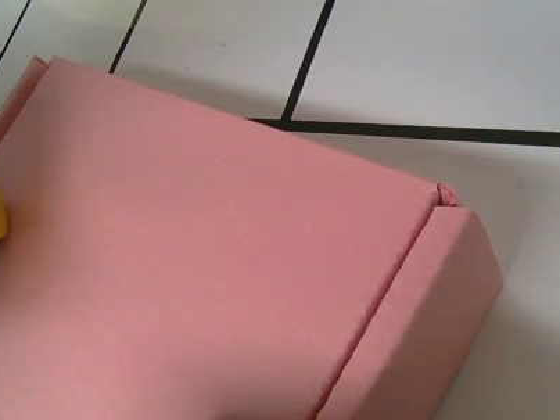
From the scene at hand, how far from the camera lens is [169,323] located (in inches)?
4.36

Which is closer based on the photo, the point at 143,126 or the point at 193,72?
the point at 143,126

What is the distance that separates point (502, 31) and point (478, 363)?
8.9cm

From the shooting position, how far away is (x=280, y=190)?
0.111 m

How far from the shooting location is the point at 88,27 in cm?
26.7

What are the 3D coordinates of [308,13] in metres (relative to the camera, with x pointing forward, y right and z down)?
(0.191, 0.010, -0.066)

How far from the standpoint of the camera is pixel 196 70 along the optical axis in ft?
0.690

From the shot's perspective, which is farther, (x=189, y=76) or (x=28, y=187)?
(x=189, y=76)

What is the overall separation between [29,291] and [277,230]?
0.069 meters

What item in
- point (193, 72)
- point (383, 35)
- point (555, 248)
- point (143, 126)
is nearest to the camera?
point (555, 248)

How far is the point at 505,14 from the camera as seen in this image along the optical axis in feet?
0.488

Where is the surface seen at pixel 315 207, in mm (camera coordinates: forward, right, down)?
(105, 7, 0)

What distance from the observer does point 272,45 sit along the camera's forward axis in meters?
0.194

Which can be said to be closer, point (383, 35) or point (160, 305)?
point (160, 305)

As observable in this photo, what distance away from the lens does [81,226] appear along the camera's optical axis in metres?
0.138

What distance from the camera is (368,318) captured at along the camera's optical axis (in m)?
0.091

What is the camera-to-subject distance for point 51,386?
0.120 metres

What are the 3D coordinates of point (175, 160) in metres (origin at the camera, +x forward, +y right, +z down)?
(0.130, -0.024, -0.011)

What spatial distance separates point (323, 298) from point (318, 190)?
0.87 inches

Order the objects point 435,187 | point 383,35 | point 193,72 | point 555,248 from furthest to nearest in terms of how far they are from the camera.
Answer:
point 193,72 > point 383,35 > point 555,248 > point 435,187

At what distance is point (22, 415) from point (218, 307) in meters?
0.054

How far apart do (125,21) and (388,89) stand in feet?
0.469

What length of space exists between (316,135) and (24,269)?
88 mm
